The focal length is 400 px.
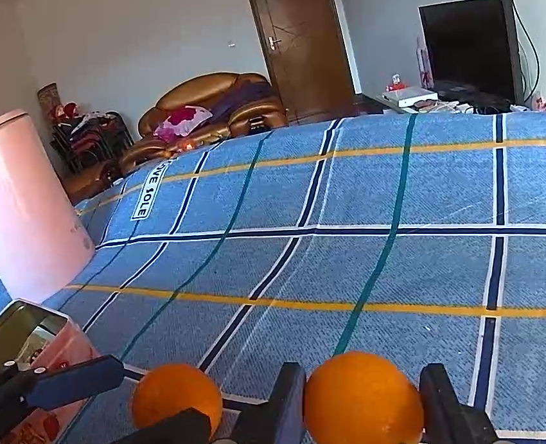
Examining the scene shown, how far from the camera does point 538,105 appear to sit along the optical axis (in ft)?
3.886

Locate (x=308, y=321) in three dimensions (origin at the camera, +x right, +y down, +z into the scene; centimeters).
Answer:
(2.0, 6.0, 23.1)

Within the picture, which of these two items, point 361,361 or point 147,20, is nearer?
point 361,361

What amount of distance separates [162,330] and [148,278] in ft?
0.305

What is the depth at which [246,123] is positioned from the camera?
10.890 feet

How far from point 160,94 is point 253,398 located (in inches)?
174.37

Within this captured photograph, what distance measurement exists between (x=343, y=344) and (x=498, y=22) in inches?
58.66

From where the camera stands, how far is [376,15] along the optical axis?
300.0 centimetres

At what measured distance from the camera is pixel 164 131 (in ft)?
11.413

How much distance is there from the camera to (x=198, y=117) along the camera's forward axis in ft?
11.503

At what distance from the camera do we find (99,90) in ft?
13.284

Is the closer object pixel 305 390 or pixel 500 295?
pixel 305 390

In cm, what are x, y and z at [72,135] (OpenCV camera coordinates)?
(-217.2, -96.1, 377.7)

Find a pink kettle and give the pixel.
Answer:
[15,216]

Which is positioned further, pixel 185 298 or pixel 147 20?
pixel 147 20

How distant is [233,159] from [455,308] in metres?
0.287

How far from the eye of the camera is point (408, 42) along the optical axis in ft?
8.365

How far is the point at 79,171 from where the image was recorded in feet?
12.514
